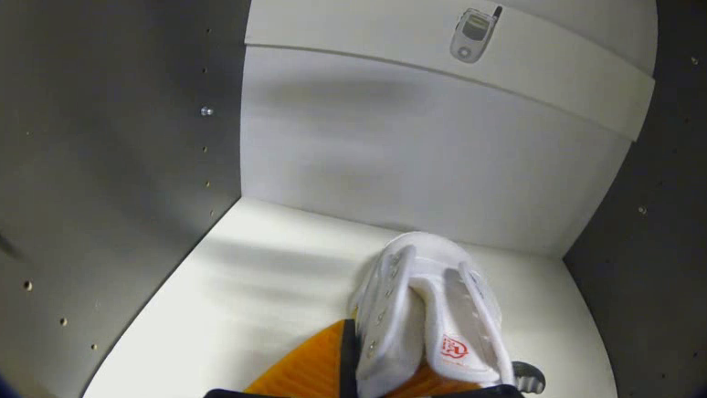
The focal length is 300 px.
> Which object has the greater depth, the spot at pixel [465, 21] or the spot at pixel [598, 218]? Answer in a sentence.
Between the spot at pixel [465, 21] and the spot at pixel [598, 218], the greater distance from the camera belongs to the spot at pixel [598, 218].
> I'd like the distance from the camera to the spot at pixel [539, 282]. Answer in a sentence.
The z-distance from the camera to the spot at pixel [539, 282] is 0.219 metres.
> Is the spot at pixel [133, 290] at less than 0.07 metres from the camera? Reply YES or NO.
NO
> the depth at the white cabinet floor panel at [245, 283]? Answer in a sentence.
The depth of the white cabinet floor panel at [245, 283] is 0.187 metres.
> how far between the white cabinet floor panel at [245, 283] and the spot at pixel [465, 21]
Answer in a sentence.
The distance of the white cabinet floor panel at [245, 283] from the spot at pixel [465, 21] is about 0.256 metres.
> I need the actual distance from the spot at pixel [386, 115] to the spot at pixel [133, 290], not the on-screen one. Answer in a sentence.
Measured point to point, the spot at pixel [386, 115] and the spot at pixel [133, 290] are 0.221 metres apart.
